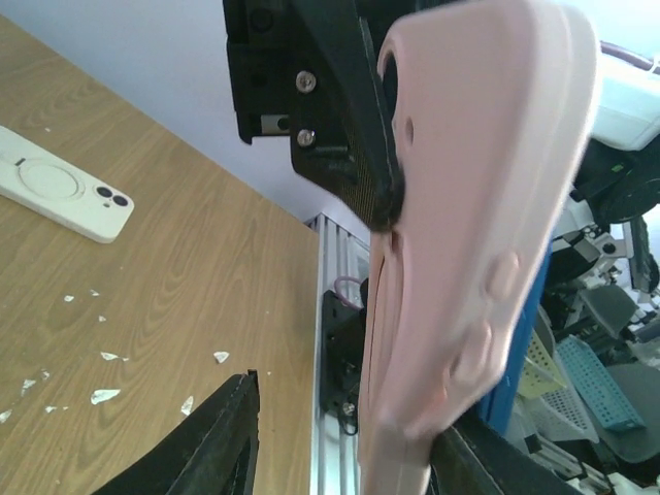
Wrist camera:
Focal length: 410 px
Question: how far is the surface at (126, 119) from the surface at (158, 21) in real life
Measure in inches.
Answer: I'd say 6.0 inches.

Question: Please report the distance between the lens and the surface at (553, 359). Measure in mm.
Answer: It's about 913 millimeters away.

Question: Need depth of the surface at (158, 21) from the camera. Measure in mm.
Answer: Its depth is about 575 millimeters.

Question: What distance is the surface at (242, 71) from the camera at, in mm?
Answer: About 151 millimeters from the camera.

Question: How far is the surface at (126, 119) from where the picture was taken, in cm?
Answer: 55.7 centimeters from the camera.

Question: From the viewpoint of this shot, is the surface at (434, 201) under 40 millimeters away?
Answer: Nope

